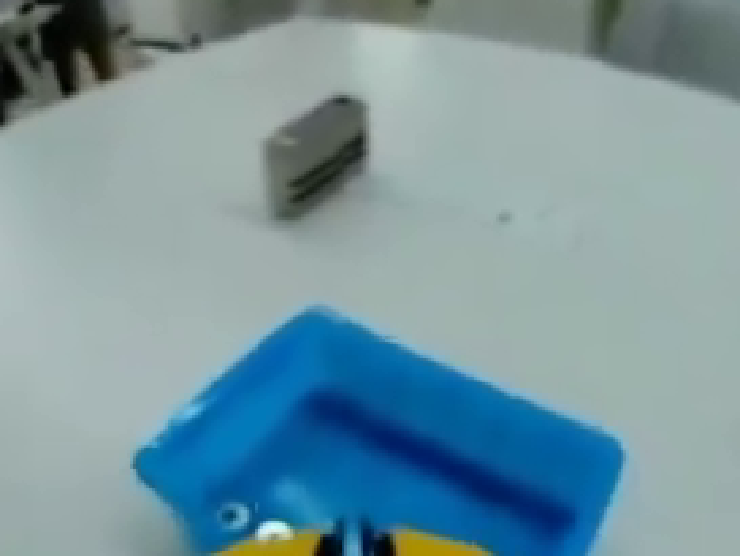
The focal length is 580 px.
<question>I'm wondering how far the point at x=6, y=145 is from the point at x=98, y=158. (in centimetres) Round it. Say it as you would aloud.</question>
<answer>nineteen centimetres</answer>
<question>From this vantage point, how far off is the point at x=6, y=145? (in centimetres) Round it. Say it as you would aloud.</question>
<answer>sixty-three centimetres</answer>
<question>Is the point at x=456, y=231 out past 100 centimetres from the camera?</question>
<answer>no</answer>
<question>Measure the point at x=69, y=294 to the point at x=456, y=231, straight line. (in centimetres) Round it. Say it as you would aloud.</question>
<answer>thirty centimetres</answer>
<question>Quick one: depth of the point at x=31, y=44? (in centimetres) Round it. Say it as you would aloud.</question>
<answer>one hundred ninety-three centimetres</answer>
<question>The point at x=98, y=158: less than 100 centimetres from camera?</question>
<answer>yes</answer>
